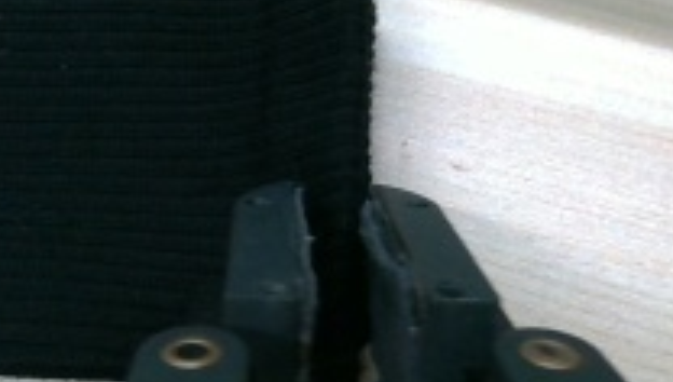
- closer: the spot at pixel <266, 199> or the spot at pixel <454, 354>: The spot at pixel <454, 354>
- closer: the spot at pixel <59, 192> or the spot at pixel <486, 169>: The spot at pixel <59, 192>
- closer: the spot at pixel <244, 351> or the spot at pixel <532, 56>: The spot at pixel <244, 351>
